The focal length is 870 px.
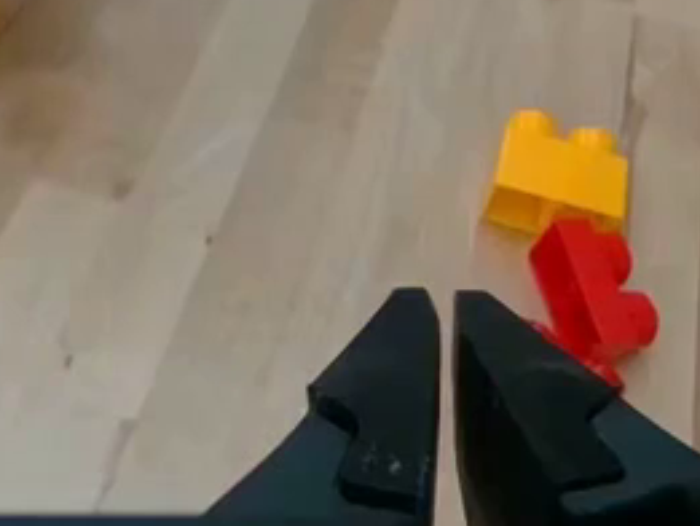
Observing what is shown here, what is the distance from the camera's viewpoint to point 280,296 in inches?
16.08

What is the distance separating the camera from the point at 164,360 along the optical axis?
15.19 inches

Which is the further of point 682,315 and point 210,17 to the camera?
point 210,17

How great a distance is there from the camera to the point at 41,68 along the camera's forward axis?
17.96 inches

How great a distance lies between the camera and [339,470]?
0.214 ft

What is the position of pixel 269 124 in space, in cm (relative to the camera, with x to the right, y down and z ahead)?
(-4.3, -7.4, 45.7)

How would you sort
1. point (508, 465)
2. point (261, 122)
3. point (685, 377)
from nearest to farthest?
1. point (508, 465)
2. point (685, 377)
3. point (261, 122)

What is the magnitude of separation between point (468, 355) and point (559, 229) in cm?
33.3

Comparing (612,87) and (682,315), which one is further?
(612,87)

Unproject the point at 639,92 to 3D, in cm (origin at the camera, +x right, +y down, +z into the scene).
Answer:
(16.8, -9.9, 50.1)

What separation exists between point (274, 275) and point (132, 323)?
0.226 ft

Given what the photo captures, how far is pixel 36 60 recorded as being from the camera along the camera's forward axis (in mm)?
458

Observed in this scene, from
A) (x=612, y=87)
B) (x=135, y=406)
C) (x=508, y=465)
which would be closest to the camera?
(x=508, y=465)

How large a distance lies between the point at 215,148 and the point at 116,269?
0.275 feet

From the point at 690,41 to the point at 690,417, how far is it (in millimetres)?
245

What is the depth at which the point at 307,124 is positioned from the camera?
46.0 cm

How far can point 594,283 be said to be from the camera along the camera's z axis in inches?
15.62

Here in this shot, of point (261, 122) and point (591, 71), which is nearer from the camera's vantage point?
point (261, 122)

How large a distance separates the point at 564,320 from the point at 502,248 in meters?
0.050

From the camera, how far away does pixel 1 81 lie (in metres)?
0.449

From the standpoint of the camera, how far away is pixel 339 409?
7.6 centimetres

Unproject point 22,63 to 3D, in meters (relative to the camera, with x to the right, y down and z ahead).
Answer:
(-0.177, -0.108, 0.457)

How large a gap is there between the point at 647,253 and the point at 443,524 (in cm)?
17.7
